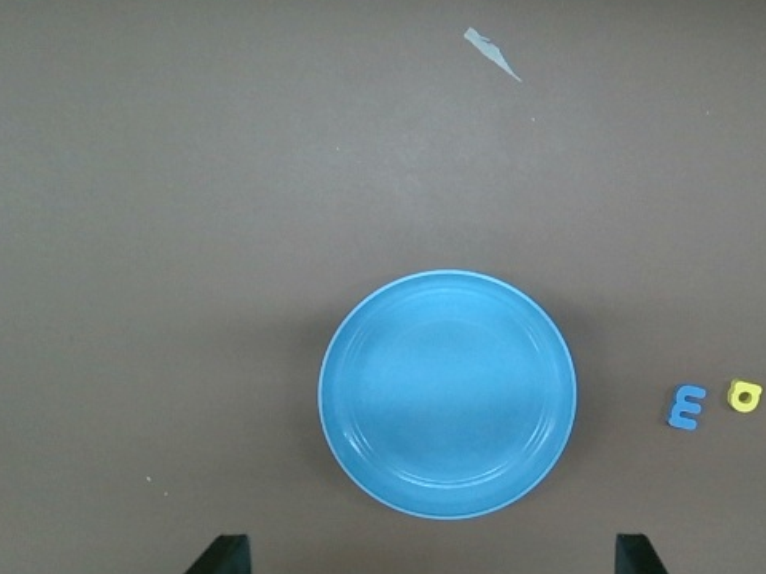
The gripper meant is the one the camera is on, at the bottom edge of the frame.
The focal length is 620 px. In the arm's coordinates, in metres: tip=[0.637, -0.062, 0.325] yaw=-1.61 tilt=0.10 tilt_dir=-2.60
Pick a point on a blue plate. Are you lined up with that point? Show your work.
Blue plate: at (449, 375)
Where the gripper would land: (439, 325)
Offset right in the picture ≈ 0.007 m
Offset up in the picture ≈ -0.041 m
Picture right, in the arm's axes = (cos(yaw), sin(yaw)) = (cos(-1.61), sin(-1.61)) = (-0.039, -0.999)
Picture up, in the arm's axes = (-sin(yaw), cos(yaw)) = (0.999, -0.039)
Move = offset right × picture right + offset up × picture up = 0.007 × (-0.039, -0.999) + (-0.041) × (0.999, -0.039) = (-0.041, -0.005) m
Goal = tip + move = (0.637, -0.062) + (-0.041, -0.005) = (0.596, -0.067) m
Length of the move = √((-0.041)² + (-0.005)²) = 0.041 m
Lined up (within 0.02 m)? 0.041 ≥ 0.02, so no
